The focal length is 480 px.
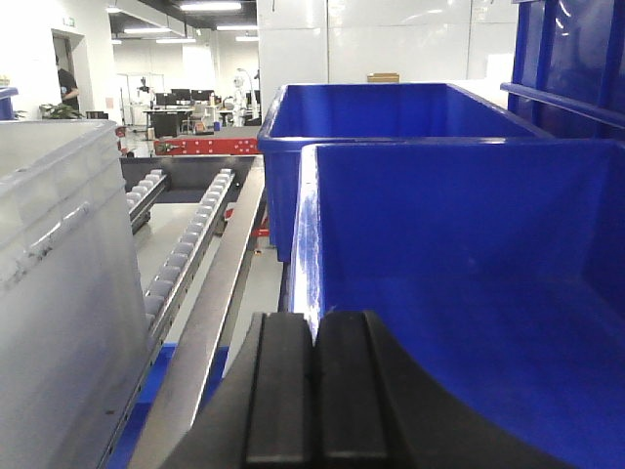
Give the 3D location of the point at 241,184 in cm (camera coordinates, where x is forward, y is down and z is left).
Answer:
(108.6, -7.8, 15.8)

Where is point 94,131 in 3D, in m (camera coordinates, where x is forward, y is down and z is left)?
(0.376, -0.067, 0.168)

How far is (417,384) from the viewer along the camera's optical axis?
0.086 meters

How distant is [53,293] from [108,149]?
131mm

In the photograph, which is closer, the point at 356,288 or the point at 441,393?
the point at 441,393

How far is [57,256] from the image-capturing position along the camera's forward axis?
31.6 centimetres

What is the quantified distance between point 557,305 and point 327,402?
50.9 cm

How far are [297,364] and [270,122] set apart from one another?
22.66 inches

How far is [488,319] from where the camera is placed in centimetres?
49.5

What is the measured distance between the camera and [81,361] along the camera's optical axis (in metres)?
0.360

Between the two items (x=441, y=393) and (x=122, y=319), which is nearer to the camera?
(x=441, y=393)

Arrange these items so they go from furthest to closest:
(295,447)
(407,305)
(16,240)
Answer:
(407,305) → (16,240) → (295,447)

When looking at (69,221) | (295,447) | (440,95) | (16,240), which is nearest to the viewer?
(295,447)

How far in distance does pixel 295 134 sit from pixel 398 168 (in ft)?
1.511

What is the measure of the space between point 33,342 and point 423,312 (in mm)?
358

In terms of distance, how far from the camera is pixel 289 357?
3.89 inches

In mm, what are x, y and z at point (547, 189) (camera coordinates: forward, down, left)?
(545, -33, -262)

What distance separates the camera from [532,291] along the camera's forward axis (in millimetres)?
546

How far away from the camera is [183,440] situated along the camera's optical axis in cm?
7.6

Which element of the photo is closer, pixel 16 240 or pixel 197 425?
pixel 197 425

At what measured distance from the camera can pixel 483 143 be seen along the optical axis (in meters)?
0.529

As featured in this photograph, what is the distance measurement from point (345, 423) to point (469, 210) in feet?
1.660

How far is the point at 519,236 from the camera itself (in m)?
0.562
